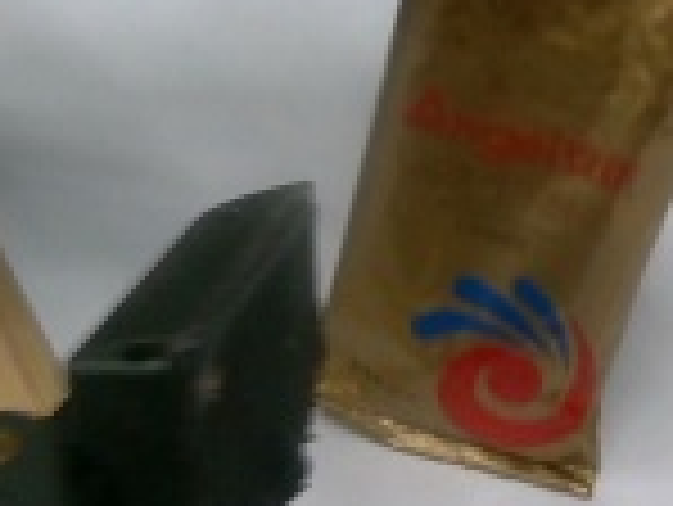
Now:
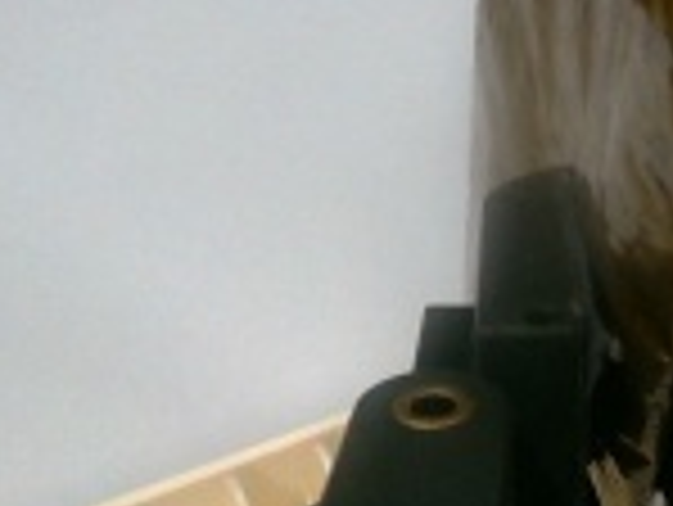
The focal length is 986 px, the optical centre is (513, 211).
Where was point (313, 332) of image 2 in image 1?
out of view
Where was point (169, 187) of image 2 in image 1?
out of view
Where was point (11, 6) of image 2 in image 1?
hidden
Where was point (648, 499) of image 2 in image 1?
on the gripper
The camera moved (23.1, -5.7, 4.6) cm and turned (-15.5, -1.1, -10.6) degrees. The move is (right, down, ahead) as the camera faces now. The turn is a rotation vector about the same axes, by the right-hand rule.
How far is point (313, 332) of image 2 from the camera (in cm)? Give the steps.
Match in image 1: out of view, so can't triangulate
Depth by eye ≈ 32.1 cm
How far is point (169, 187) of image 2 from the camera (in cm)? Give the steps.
Match in image 1: out of view, so can't triangulate
Depth by eye ≈ 34.3 cm
